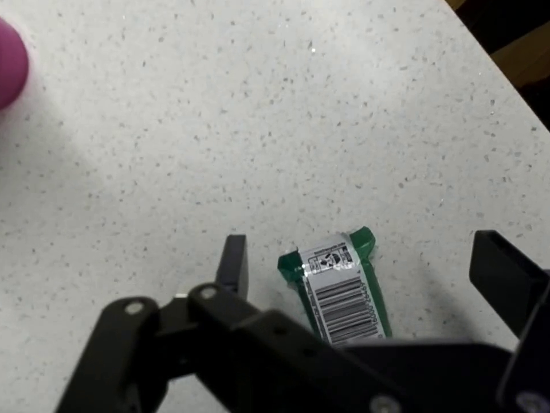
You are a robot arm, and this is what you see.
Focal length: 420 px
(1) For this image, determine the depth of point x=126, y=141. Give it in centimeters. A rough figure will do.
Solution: Point x=126, y=141 sits about 24 centimeters away.
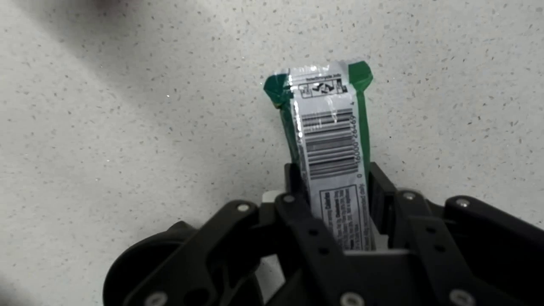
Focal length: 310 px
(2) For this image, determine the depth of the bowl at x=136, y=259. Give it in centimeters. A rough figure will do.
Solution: The bowl at x=136, y=259 sits about 22 centimeters away.
